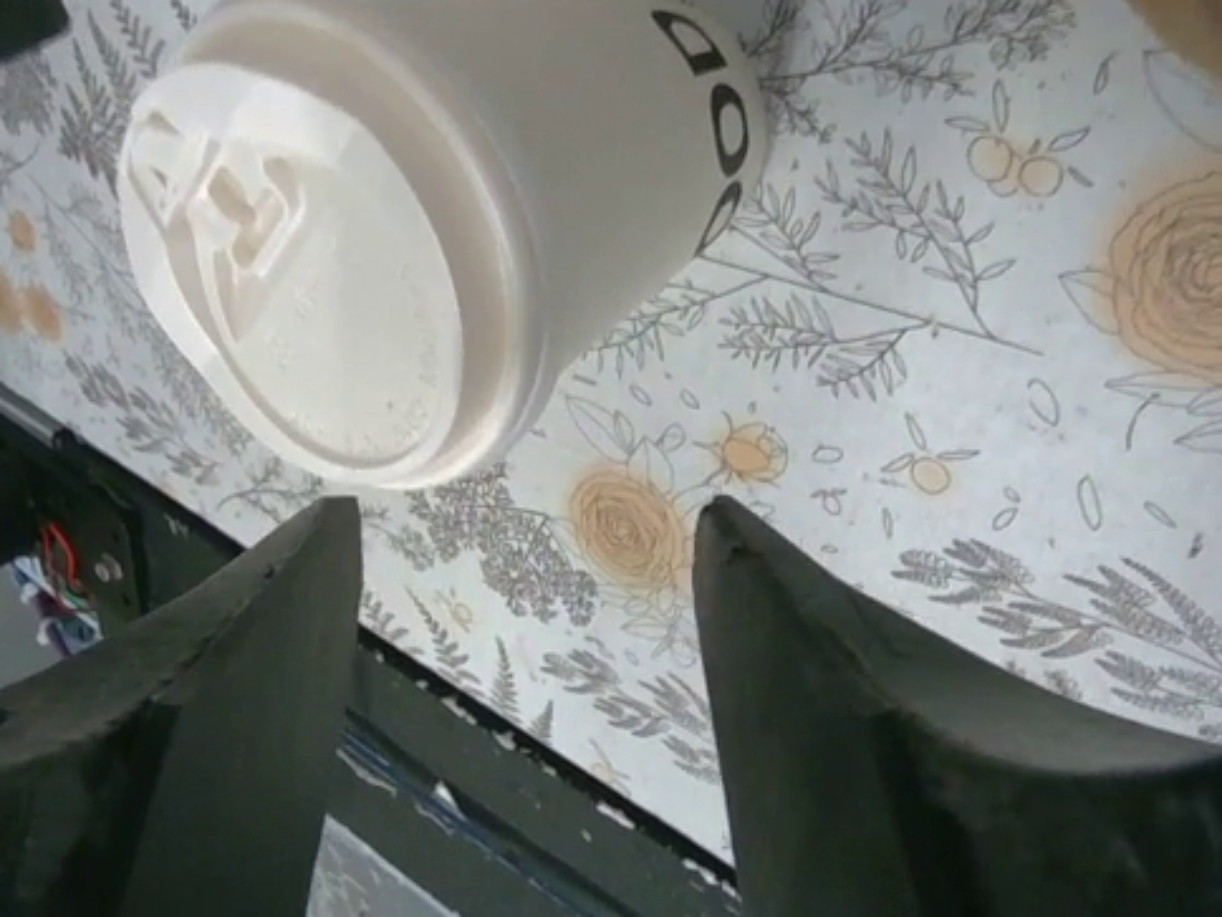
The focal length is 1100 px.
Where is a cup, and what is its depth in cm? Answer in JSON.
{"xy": [435, 173], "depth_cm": 15.7}
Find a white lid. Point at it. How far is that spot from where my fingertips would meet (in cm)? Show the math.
Where the fingertips would meet: at (524, 498), depth ≈ 14.9 cm
White lid: at (294, 274), depth ≈ 18.2 cm
Ahead = object depth - fingertip depth = 18.2 - 14.9 = 3.3 cm
Right of the fingertips ≈ -3.9 cm
Down from the fingertips ≈ -3.3 cm
Distance = sqrt(ahead^2 + right^2 + down^2) = sqrt(3.3^2 + (-3.9)^2 + (-3.3)^2) = 6.1 cm
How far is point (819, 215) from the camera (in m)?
0.25
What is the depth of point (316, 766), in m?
0.13
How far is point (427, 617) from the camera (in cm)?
40.7
